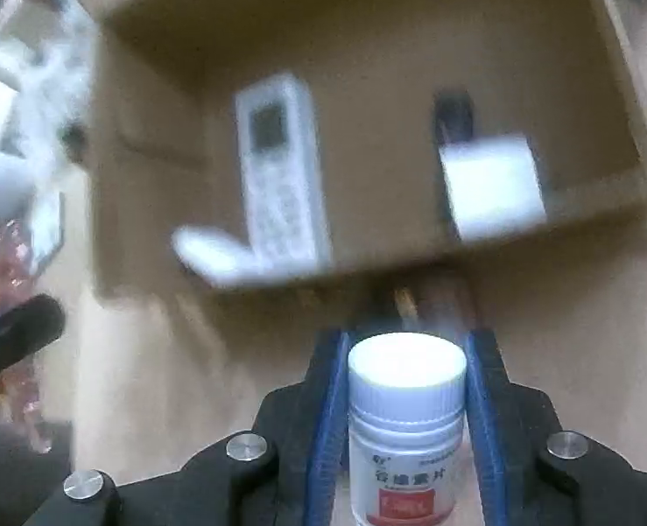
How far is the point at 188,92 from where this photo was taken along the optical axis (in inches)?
14.49

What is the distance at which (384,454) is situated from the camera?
10.9 cm

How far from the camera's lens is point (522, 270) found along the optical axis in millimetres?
242

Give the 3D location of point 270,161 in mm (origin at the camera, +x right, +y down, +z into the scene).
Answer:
(-32, -60, 318)

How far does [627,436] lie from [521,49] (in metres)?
0.20

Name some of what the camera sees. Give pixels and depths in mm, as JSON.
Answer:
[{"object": "white cube", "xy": [492, 185], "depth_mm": 232}, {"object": "white pill bottle", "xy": [406, 435], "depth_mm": 106}, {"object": "white remote", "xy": [279, 172], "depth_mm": 314}, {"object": "white tube", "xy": [212, 255], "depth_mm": 320}, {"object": "black stick", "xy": [453, 120], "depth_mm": 265}]

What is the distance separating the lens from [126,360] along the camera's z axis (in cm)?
39.2

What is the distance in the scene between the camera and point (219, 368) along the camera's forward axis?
332 mm

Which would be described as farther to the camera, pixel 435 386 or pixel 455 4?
pixel 455 4

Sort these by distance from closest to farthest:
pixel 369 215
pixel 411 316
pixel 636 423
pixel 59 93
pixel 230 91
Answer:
1. pixel 636 423
2. pixel 411 316
3. pixel 369 215
4. pixel 230 91
5. pixel 59 93

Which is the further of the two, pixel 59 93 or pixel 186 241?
pixel 59 93

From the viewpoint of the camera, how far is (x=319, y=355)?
0.373ft

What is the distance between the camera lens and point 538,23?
0.25 metres

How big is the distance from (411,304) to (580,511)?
0.20m

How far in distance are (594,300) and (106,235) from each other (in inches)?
10.19

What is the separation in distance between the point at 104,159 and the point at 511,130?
0.23m

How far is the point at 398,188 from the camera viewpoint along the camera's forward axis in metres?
0.29

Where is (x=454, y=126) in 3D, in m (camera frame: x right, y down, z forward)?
(0.067, -0.070, 0.265)
